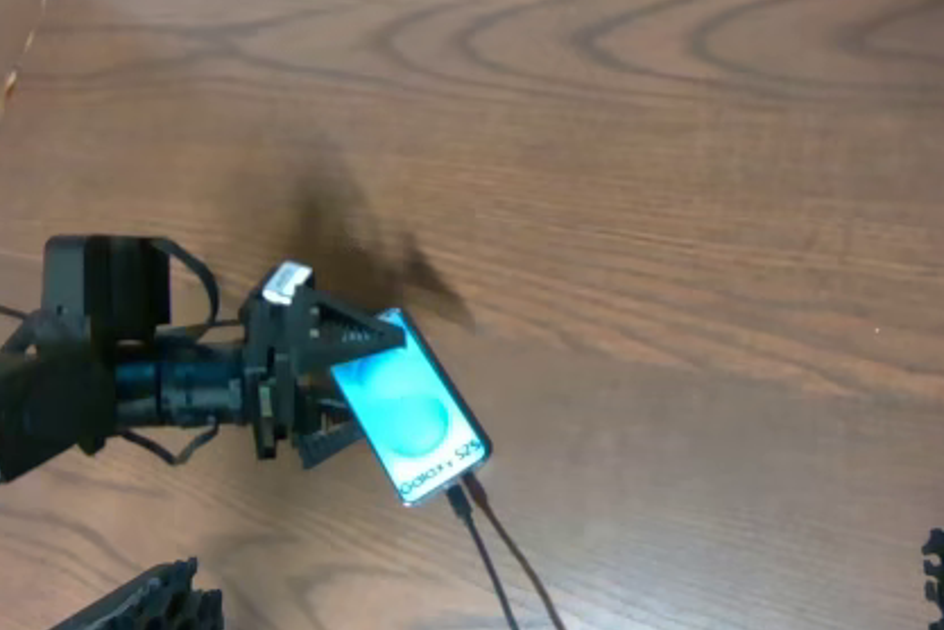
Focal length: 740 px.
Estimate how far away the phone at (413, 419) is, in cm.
49.5
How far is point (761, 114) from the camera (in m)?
0.515
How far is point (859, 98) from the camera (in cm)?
49.3
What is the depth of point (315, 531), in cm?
56.8
